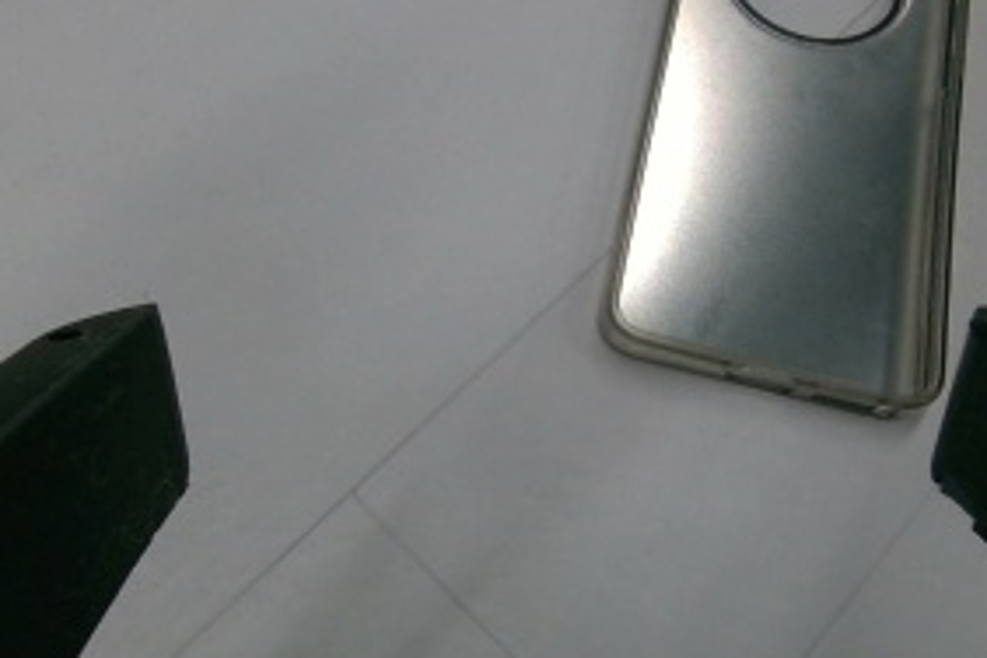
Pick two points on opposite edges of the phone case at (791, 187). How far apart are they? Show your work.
Physical size ≈ 8.3 cm
Opposite edges: (634, 177), (952, 198)
Apparent size = √((952 − 634)² + (198 − 177)²) = 319 px
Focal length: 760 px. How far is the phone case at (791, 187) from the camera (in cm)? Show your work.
Distance = focal length × physical size ÷ apparent size = 760 × 8.3 ÷ 319 = 19.8 cm
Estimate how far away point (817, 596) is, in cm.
16.3
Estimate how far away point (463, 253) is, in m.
0.183
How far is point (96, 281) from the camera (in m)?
0.174
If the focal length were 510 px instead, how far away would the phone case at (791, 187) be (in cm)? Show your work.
Distance = focal length × physical size ÷ apparent size = 510 × 8.3 ÷ 319 = 13.3 cm
